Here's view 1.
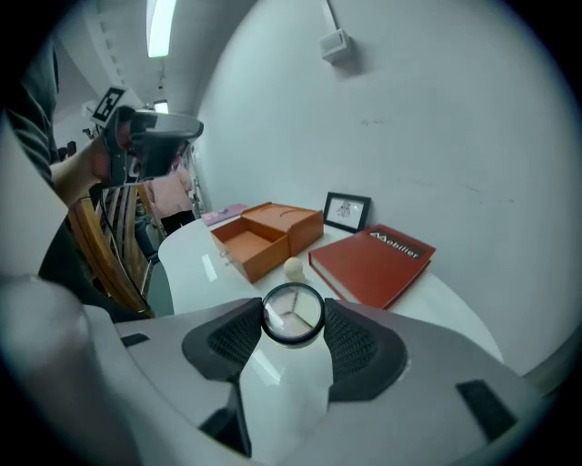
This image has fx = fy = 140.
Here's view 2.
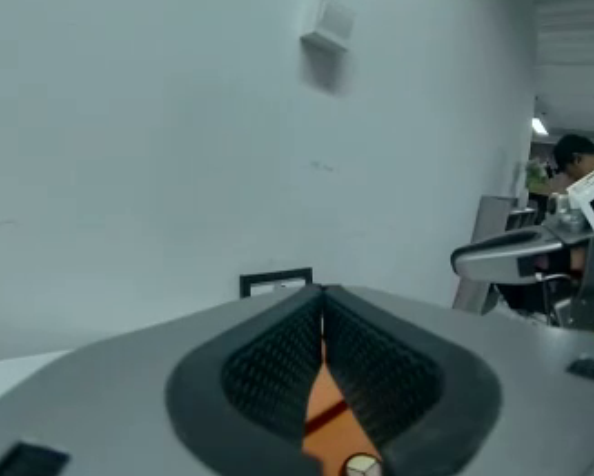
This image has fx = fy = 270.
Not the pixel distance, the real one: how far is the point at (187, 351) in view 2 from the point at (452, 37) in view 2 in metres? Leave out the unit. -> 1.007
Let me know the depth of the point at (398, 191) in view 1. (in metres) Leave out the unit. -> 0.301
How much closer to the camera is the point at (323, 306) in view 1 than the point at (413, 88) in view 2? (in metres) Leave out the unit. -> 0.499
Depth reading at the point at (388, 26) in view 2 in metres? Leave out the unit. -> 0.480
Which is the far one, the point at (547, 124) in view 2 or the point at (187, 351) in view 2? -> point at (547, 124) in view 2
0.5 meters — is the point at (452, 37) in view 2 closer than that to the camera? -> No
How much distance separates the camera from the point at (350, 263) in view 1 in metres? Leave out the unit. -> 0.244
